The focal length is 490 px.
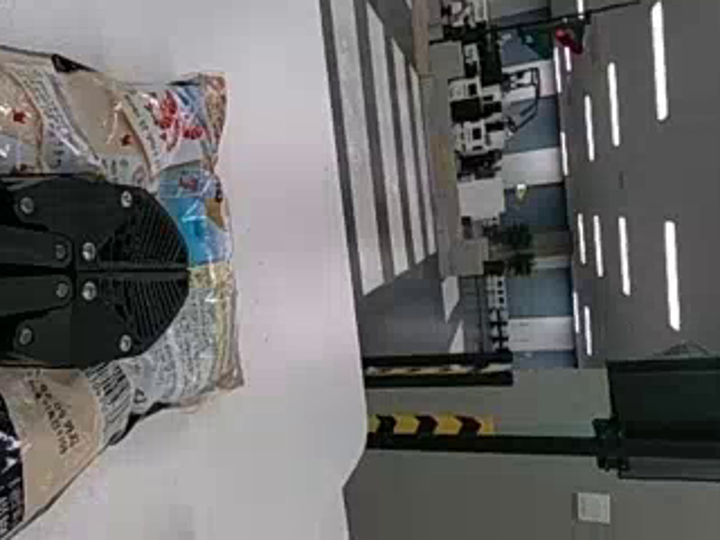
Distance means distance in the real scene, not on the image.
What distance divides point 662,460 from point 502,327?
13932 mm

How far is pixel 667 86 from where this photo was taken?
18.027 ft

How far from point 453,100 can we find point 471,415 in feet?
24.508

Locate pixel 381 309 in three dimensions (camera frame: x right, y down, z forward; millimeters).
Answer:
(151, 286, 3577)

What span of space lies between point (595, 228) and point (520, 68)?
4.469 metres

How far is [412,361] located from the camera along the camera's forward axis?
8.741 ft

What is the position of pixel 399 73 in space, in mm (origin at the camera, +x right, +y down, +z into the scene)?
(395, -2008, 4982)

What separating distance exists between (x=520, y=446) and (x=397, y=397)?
1294mm

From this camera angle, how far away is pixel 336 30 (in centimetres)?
305.5

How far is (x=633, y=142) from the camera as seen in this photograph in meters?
7.034

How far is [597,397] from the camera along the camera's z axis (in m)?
2.471

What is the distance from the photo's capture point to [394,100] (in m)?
4.612

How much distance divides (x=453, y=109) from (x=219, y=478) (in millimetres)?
9203

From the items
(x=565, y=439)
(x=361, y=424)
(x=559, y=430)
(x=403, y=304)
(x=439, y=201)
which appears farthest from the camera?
(x=439, y=201)

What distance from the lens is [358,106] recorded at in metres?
3.409

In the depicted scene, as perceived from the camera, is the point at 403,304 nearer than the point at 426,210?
Yes

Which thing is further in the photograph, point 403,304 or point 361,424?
point 403,304

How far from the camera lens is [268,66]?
407 millimetres

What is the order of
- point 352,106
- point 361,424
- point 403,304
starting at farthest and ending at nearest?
point 403,304, point 352,106, point 361,424

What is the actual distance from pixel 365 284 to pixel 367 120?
1.254 metres

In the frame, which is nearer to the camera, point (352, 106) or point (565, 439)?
point (565, 439)

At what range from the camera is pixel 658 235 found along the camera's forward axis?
6.212m

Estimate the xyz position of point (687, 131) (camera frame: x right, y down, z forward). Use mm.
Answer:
(3283, -1394, 5017)
